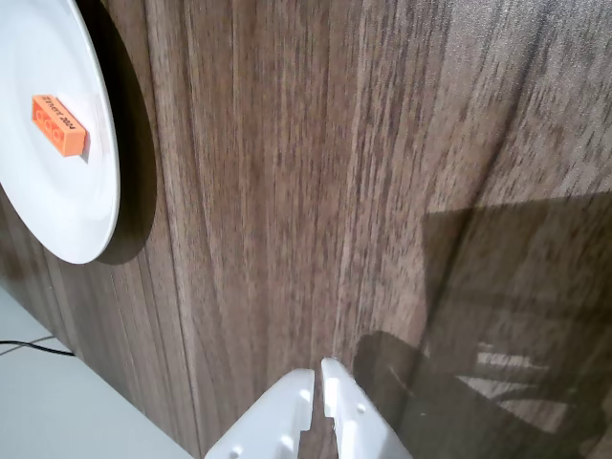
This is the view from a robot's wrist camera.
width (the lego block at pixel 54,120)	0.019 m.
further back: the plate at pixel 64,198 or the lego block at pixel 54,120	The plate.
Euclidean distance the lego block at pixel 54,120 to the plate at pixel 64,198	0.072 m.
